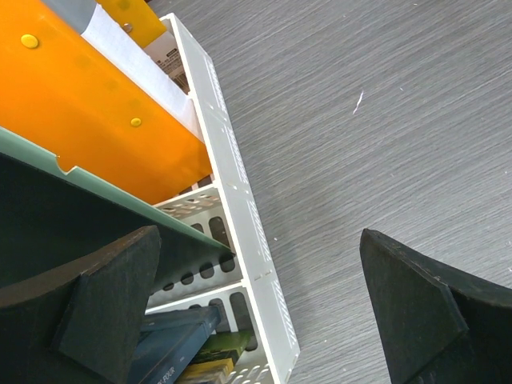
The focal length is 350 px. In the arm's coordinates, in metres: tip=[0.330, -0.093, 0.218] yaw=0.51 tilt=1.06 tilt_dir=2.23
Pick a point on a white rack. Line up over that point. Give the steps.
White rack: pixel (244, 275)
Going straight down, the gripper lands at: (311, 244)
Gap right in the picture: about -0.041 m
Gap up in the picture: about -0.025 m
Picture right, in the arm's axes = (cos(yaw), sin(yaw)) = (cos(0.51), sin(0.51)) = (0.873, 0.488)
Picture up, in the arm's axes = (-sin(yaw), cos(yaw)) = (-0.488, 0.873)
Move = gap right * picture right + gap up * picture up = -0.041 * (0.873, 0.488) + (-0.025) * (-0.488, 0.873) = (-0.024, -0.042) m
New position = tip + move = (0.330, -0.093) + (-0.024, -0.042) = (0.306, -0.135) m
Distance to move = sqrt((-0.024)^2 + (-0.042)^2) = 0.048 m
Already lined up (within 0.02 m)? 0.048 >= 0.02, so no
